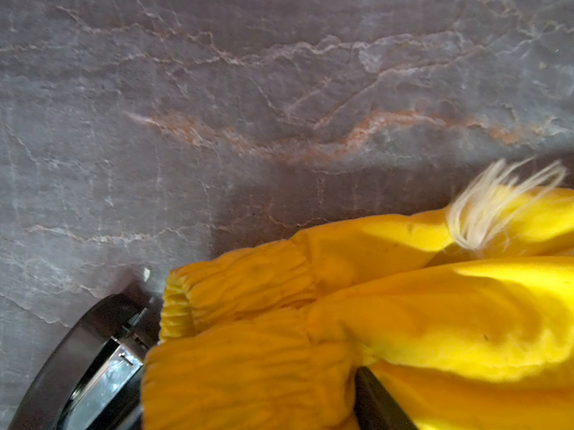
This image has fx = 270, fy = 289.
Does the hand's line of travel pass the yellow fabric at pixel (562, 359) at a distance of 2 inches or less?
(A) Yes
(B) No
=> B
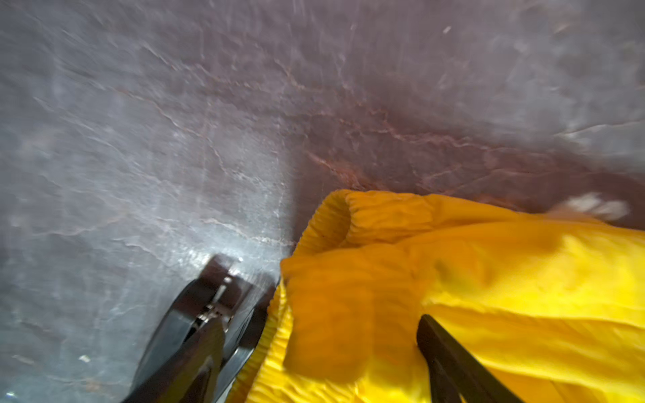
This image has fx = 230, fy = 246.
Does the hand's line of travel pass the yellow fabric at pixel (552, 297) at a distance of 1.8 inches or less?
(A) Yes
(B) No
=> B
